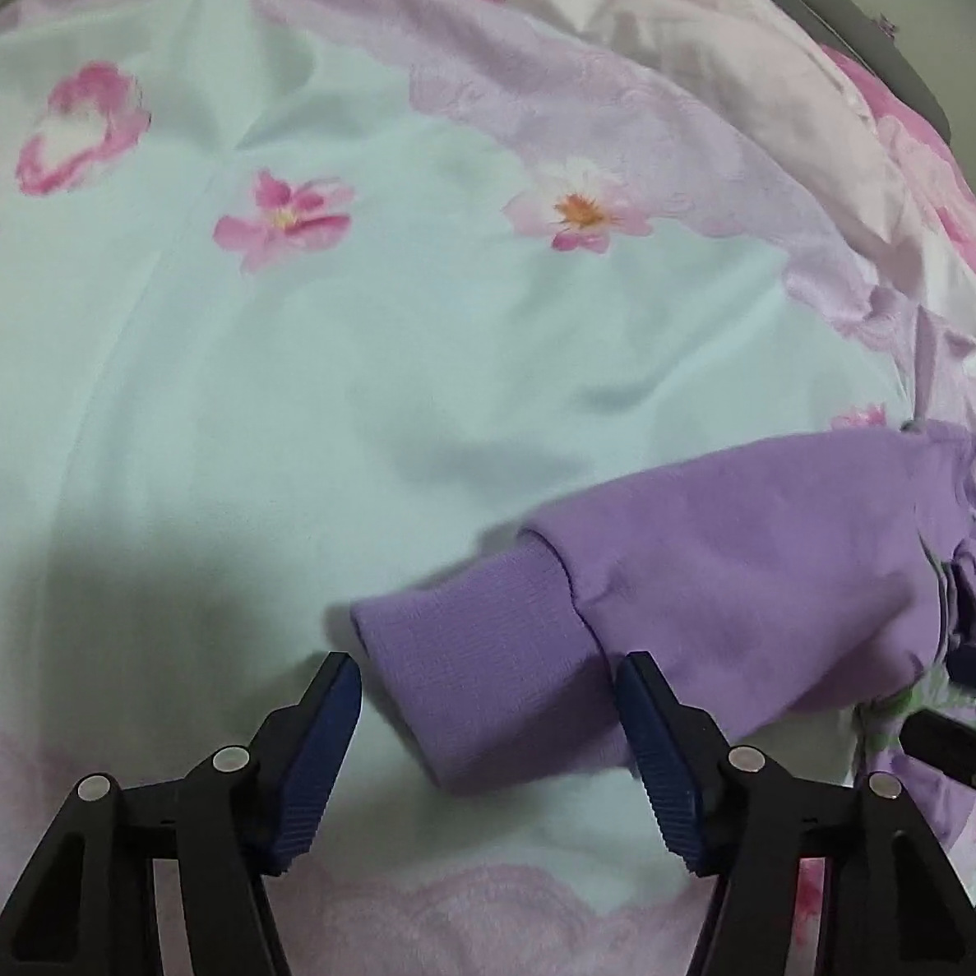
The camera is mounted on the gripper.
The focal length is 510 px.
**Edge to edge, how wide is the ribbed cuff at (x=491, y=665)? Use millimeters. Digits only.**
50

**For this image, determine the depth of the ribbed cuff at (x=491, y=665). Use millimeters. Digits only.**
116

